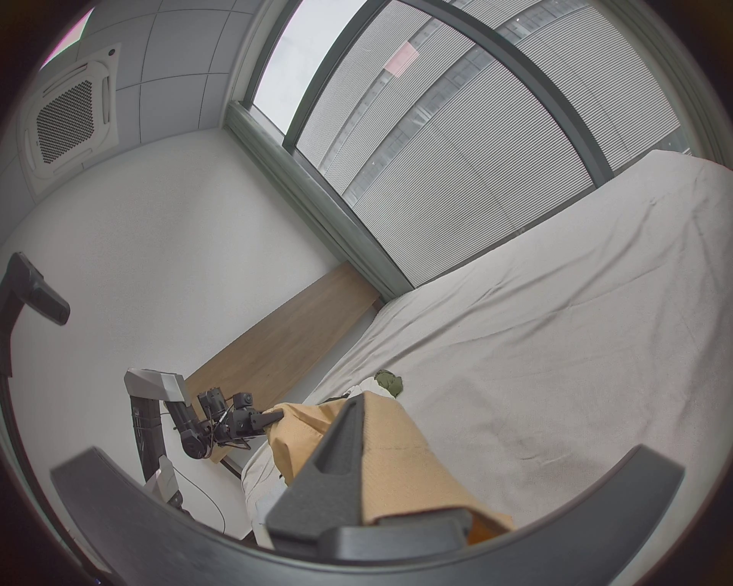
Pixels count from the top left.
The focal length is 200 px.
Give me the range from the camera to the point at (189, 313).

approx. 0.860 m

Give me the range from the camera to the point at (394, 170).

approx. 1.148 m

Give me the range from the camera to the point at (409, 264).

approx. 1.429 m

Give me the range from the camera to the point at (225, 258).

approx. 1.088 m

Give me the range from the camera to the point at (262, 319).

approx. 1.038 m

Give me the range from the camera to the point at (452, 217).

approx. 1.098 m

